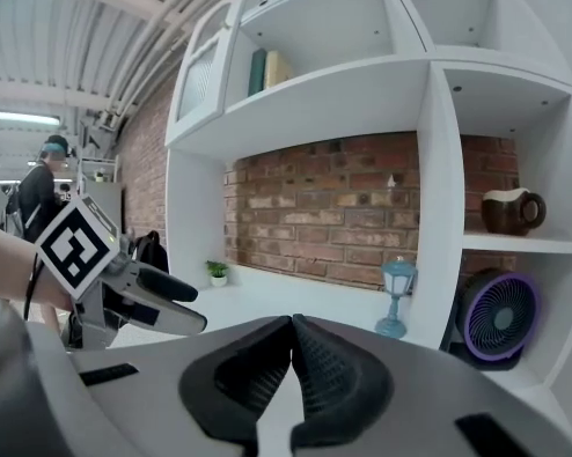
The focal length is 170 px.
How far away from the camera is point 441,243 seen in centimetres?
21.4

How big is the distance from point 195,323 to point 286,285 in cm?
43.1

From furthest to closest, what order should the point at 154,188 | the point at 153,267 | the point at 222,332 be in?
the point at 154,188
the point at 153,267
the point at 222,332

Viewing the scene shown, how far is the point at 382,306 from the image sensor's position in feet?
1.374

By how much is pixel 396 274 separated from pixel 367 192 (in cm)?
27.5

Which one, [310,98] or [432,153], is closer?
[432,153]

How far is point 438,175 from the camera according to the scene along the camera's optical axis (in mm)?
223

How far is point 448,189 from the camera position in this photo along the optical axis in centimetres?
18.6

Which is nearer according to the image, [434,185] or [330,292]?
[434,185]

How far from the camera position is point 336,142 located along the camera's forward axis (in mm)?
546

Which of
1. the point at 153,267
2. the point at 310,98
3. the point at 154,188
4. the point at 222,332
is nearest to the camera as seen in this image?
the point at 222,332

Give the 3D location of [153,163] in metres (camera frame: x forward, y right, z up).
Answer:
(1.323, -1.191, 0.579)

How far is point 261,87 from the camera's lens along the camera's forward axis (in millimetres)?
402

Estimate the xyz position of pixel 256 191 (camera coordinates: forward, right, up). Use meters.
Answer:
(0.727, -0.125, 0.156)

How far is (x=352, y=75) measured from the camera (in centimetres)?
22.6

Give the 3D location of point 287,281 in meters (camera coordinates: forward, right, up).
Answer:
(0.575, 0.005, -0.179)

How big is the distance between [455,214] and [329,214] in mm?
416

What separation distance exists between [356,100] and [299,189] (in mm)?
367

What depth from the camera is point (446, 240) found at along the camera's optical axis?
0.196m

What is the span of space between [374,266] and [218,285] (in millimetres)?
584

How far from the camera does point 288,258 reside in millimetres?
666

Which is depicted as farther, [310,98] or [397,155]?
[397,155]

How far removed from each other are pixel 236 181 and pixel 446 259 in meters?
0.788
